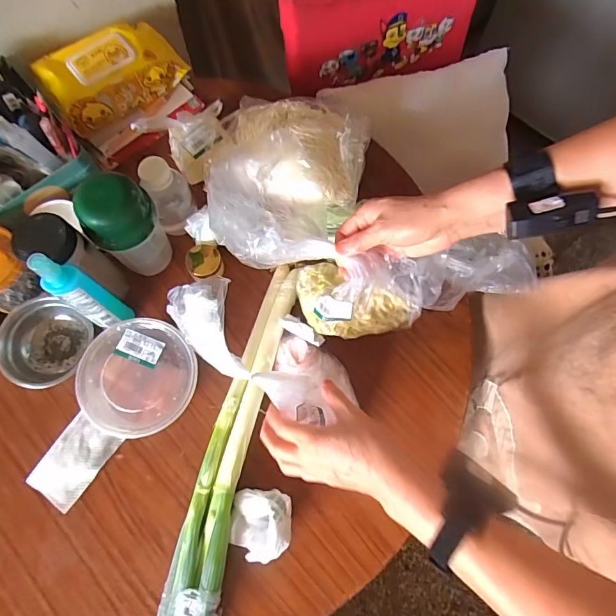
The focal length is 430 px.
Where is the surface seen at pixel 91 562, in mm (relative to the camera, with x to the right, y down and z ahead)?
(-271, 319, 537)

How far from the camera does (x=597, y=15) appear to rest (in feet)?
4.266

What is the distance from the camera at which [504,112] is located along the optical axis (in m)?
0.942

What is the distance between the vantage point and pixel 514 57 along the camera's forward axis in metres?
1.391

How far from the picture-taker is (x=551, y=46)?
1371 millimetres

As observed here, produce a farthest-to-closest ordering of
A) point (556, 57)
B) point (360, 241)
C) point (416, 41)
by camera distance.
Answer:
point (556, 57) > point (416, 41) > point (360, 241)

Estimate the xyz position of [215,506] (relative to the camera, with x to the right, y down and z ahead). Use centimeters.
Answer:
(-11.3, 24.2, 52.3)

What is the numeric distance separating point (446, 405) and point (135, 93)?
26.69 inches

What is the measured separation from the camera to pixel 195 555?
1.653ft

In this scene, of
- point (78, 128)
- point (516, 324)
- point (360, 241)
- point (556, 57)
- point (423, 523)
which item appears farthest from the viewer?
point (556, 57)

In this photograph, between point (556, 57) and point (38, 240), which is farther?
point (556, 57)

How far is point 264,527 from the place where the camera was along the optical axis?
0.532 meters

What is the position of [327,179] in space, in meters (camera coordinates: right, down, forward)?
(0.027, -0.181, 0.603)

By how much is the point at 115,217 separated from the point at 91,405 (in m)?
0.231

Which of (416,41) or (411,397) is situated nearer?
(411,397)

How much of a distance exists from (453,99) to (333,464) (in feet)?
2.692

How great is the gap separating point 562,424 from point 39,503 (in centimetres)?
63.0

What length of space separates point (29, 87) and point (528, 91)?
59.91 inches

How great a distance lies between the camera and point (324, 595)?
0.537 metres

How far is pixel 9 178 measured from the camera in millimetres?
587

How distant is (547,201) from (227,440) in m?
0.447

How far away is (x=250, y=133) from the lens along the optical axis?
643mm
